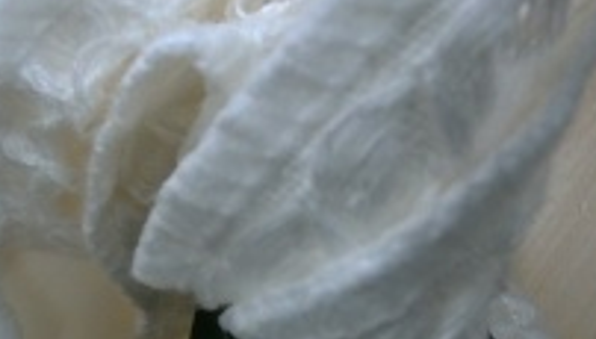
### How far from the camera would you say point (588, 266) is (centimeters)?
18.0 cm.

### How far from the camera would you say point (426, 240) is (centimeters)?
6.1 cm.

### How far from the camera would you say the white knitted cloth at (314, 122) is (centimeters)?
6.2 cm.

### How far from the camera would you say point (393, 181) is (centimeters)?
6.2 cm.

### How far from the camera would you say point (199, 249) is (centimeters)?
7.0 cm.

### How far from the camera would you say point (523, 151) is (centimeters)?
6.2 cm.

